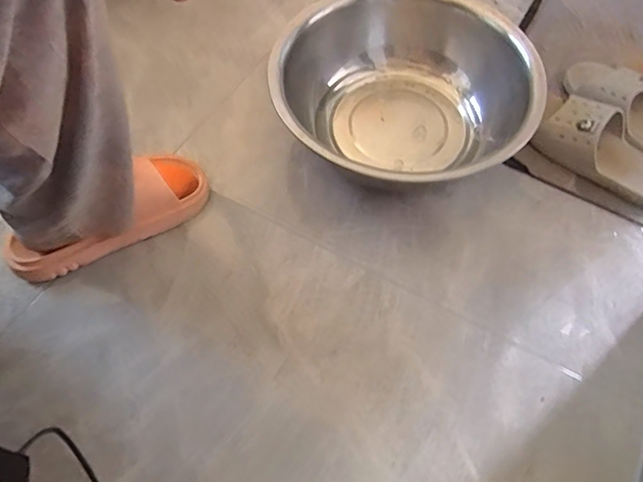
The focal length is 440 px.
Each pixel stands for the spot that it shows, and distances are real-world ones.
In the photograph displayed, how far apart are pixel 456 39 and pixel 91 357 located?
70.8 cm

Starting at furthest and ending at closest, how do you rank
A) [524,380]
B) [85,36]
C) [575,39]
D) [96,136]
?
[575,39] > [524,380] > [96,136] > [85,36]

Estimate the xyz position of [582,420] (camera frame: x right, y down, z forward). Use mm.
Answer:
(313, 216, 503)

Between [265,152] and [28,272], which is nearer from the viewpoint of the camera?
[28,272]

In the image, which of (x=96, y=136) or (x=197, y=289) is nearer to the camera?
(x=96, y=136)

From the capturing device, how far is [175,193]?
63.1 centimetres

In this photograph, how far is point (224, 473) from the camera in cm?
50.4

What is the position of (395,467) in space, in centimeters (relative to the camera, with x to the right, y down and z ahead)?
(8.4, 25.5, 49.3)

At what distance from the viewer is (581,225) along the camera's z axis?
626 millimetres

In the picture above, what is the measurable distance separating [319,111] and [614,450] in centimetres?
60.2

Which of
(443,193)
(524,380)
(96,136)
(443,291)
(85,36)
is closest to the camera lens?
(85,36)

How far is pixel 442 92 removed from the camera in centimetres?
73.8

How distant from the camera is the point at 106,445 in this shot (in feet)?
1.69

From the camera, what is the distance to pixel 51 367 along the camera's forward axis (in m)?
0.57

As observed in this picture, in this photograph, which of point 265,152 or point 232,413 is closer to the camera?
point 232,413

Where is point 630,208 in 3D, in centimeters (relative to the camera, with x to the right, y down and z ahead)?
(46.3, -4.9, 62.3)

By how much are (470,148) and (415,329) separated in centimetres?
30.9

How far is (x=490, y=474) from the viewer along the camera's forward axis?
48.5 centimetres

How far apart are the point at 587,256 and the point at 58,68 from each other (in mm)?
649

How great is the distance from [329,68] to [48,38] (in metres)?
0.39

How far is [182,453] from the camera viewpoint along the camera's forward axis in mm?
516

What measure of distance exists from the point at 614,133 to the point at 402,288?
0.42 metres

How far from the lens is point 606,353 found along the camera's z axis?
54.0cm
